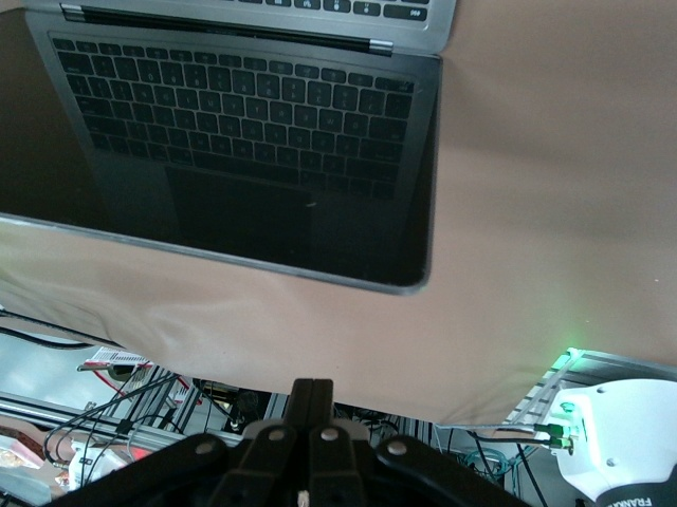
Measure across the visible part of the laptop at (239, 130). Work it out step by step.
Physical size ≈ 17.1 cm
Edges: (65, 115), (435, 148)
Size in the image = sqrt((435 - 65)^2 + (148 - 115)^2) = 371 px
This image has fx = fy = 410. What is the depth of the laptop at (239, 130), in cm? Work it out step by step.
Distance from the camera = focal length * physical size / size in the image = 410 * 17.1 / 371 = 18.9 cm
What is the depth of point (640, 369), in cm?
45.7
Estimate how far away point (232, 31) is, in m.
0.28
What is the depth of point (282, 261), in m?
0.12
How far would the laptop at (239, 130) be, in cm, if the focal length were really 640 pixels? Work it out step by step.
Distance from the camera = focal length * physical size / size in the image = 640 * 17.1 / 371 = 29.5 cm
